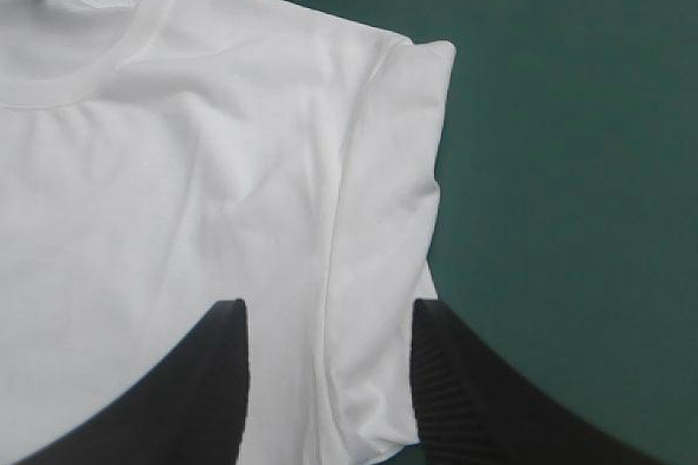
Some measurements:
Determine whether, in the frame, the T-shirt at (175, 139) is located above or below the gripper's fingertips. above
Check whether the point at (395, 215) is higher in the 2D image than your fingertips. yes
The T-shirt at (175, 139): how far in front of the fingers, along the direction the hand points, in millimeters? 240
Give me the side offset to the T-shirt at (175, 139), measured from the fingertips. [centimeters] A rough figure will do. 9 to the left
